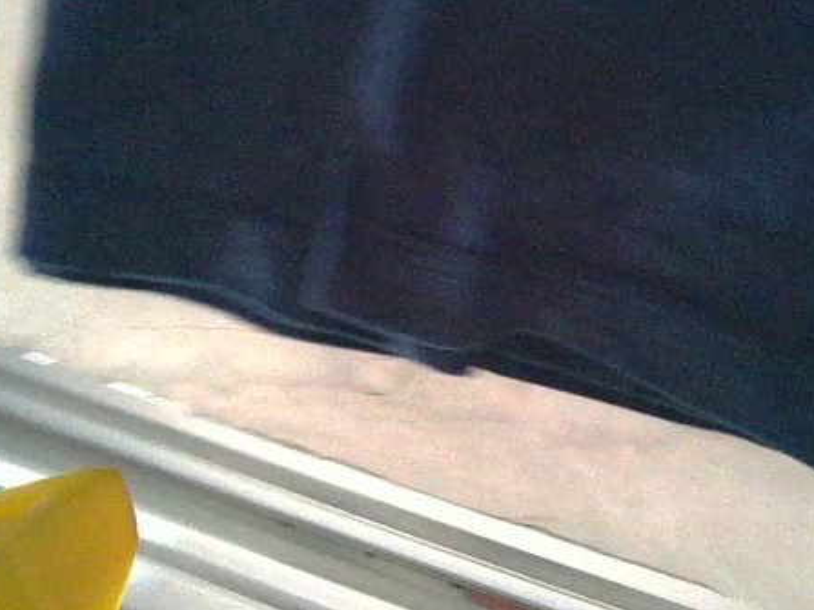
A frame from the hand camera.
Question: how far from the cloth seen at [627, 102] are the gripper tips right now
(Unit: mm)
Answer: approximately 93 millimeters

